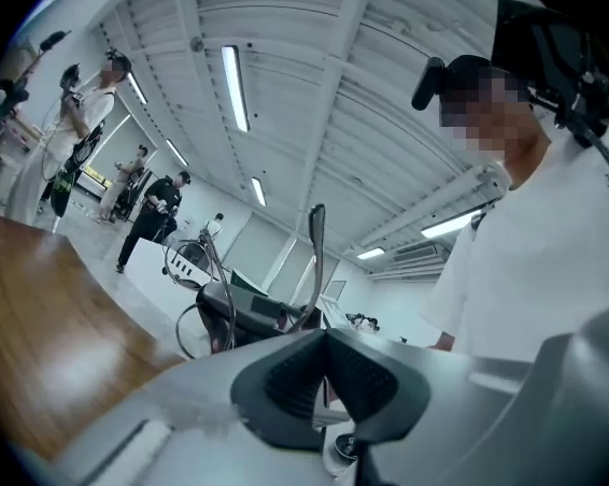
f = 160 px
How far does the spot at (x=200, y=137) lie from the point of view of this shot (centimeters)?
Estimated at 313.3 centimeters.
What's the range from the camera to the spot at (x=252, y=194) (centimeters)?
About 442.7 centimeters from the camera.
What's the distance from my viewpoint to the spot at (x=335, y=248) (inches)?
Depth: 188.2 inches.
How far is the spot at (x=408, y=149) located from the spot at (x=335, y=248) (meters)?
About 3.526 meters, straight-line.
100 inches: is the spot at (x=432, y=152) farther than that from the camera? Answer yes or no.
No.
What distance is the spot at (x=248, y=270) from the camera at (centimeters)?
Around 440.5 centimeters.
